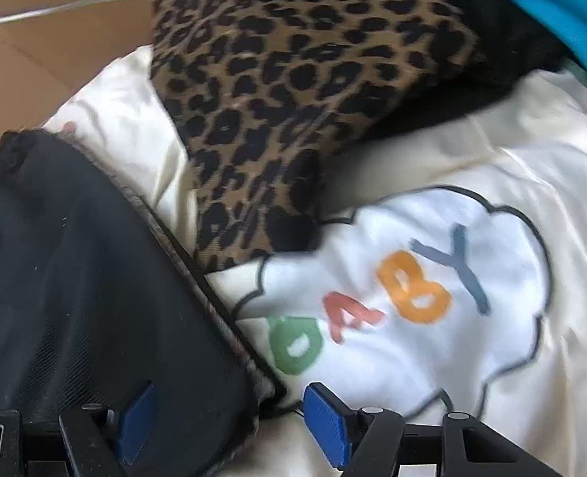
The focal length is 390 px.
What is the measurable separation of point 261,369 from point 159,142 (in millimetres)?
221

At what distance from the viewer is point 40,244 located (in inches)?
12.94

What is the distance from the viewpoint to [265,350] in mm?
204

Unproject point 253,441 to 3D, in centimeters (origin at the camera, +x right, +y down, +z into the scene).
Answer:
(-1.8, 10.3, 18.1)

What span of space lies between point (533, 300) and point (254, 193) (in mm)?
160

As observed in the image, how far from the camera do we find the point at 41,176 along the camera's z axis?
38.0cm

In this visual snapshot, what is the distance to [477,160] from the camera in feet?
0.659

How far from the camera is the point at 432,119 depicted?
208mm

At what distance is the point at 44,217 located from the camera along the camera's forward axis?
13.61 inches

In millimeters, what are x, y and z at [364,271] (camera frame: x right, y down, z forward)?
(37, 16, 202)

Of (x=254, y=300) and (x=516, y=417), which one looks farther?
(x=254, y=300)

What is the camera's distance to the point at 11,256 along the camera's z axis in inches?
13.70

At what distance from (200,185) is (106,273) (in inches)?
3.61

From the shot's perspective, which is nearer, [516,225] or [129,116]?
[516,225]

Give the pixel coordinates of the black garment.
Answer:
[71, 297]

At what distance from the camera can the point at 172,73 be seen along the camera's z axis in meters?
0.246

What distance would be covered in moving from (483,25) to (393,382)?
0.692 ft
